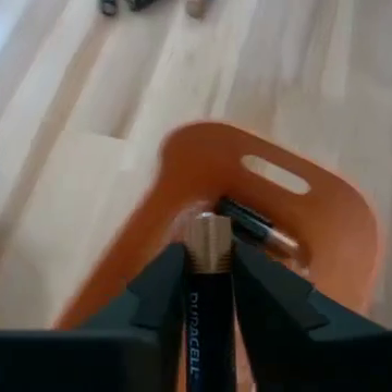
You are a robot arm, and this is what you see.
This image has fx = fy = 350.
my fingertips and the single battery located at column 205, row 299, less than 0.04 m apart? Yes
